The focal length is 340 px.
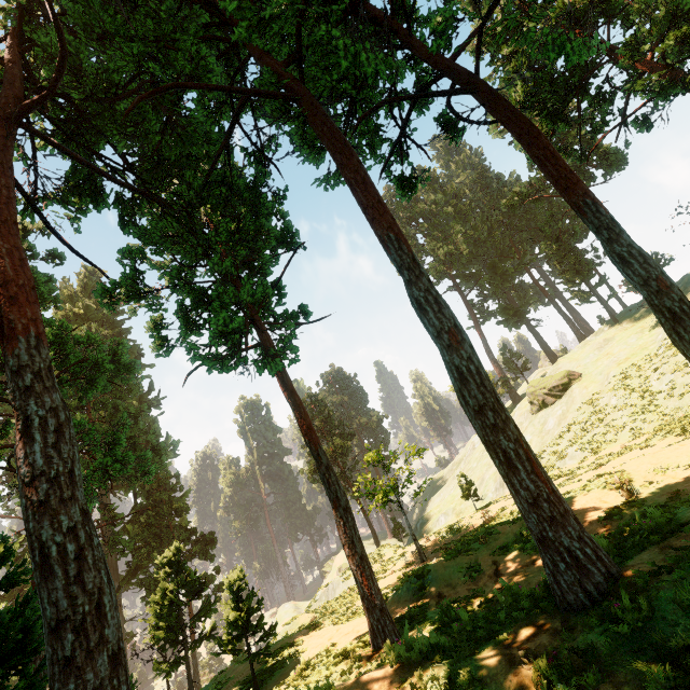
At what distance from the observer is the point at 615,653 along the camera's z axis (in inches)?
175

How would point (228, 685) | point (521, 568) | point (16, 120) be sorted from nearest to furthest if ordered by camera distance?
point (16, 120)
point (521, 568)
point (228, 685)

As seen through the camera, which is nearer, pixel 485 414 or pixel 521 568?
pixel 485 414

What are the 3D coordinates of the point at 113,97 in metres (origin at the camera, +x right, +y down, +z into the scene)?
(-6.94, -7.42, 10.35)

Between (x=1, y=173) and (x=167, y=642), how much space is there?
91.0ft

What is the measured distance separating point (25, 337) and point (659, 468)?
18.0 meters

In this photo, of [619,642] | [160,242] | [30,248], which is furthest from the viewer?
[30,248]

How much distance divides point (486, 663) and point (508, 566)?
674 cm

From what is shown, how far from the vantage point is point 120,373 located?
69.5 feet

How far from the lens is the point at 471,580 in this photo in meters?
11.1

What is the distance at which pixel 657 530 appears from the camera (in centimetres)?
694

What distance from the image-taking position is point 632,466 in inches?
523

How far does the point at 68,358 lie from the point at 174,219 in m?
11.7

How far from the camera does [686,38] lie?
13.6 meters

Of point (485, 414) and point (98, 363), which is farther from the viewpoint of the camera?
point (98, 363)

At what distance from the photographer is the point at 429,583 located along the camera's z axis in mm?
12336

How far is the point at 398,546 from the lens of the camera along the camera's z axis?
102ft

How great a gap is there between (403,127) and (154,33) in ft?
24.8

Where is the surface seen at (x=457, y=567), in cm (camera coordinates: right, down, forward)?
(401, 793, 1228)

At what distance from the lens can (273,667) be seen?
40.6ft

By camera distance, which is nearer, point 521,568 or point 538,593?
point 538,593

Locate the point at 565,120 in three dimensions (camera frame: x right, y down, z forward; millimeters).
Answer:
(12971, -13225, 20297)

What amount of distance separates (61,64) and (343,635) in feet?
61.1
